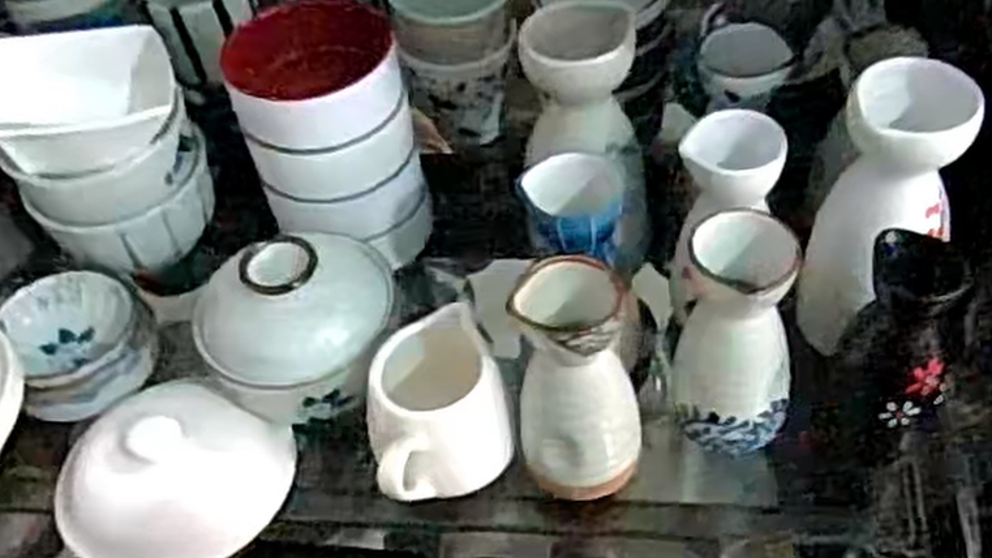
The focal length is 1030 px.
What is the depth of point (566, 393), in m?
0.466
